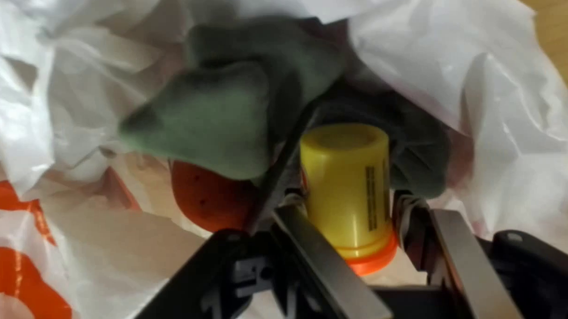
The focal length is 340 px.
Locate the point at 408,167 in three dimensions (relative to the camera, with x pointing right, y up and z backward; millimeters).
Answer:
(63, -4, -173)

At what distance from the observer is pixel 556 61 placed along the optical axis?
0.144 metres

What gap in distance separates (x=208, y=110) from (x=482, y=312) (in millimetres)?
111

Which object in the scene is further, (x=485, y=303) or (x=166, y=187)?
(x=166, y=187)

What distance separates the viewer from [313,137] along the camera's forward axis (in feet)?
0.481

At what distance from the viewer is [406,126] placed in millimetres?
162

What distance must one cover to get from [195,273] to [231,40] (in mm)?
90

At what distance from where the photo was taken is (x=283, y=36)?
13.7 centimetres

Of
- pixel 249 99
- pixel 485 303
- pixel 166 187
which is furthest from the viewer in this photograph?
pixel 166 187

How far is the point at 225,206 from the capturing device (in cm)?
19.0

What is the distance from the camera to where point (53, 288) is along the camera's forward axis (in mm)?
188

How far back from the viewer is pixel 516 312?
2.92 inches

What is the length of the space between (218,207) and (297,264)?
100 mm

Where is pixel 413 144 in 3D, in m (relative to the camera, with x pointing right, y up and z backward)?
(0.063, 0.007, -0.166)

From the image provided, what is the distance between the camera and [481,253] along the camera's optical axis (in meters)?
0.101

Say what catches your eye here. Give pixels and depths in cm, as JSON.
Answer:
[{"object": "yellow container", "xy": [345, 179], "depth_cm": 13.4}]

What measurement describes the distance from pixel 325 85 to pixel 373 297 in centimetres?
9.6

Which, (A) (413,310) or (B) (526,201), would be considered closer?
(A) (413,310)
